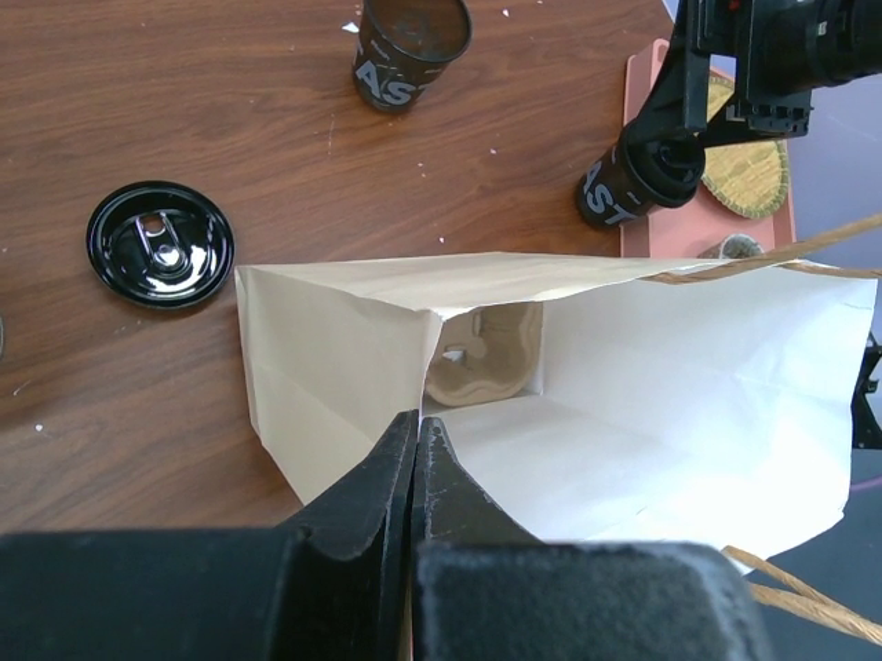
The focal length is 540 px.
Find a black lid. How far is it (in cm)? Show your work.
Pixel: (157, 237)
Opposite edges: (160, 182), (160, 307)
Span in pixels = 307 - 182 = 125 px
True span ≈ 8.7 cm
Depth = focal length × true span / span in pixels = 540 × 8.7 / 125 = 37.6 cm
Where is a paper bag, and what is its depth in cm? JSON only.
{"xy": [681, 413], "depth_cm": 30.2}
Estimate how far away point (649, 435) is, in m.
0.32
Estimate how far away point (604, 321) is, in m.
0.35
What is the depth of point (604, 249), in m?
0.56
